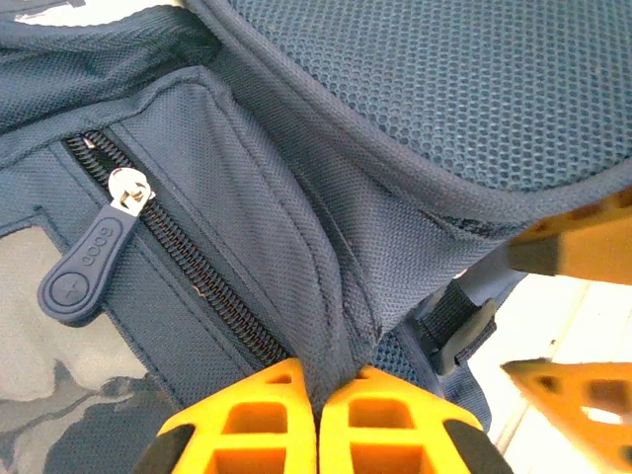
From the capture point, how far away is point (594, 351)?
314 mm

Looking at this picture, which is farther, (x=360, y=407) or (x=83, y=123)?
(x=83, y=123)

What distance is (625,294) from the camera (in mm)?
341

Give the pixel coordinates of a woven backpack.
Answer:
(416, 89)

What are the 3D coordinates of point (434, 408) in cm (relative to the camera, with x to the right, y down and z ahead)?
(2.1, 2.9, 6.6)

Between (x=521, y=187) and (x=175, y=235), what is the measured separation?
0.299ft

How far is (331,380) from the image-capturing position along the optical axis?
77 mm

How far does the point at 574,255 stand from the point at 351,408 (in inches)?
3.38

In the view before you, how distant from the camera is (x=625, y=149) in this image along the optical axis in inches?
2.95

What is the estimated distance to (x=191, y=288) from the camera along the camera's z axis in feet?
0.373

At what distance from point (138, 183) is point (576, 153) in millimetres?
114

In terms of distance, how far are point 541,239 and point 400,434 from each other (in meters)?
0.083

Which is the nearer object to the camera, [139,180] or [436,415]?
[436,415]

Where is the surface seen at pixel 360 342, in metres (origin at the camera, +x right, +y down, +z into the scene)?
(0.010, 0.022, 0.081)

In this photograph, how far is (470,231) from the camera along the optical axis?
82mm

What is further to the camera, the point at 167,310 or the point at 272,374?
the point at 167,310

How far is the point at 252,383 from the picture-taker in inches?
3.05

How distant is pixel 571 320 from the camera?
30.8 cm
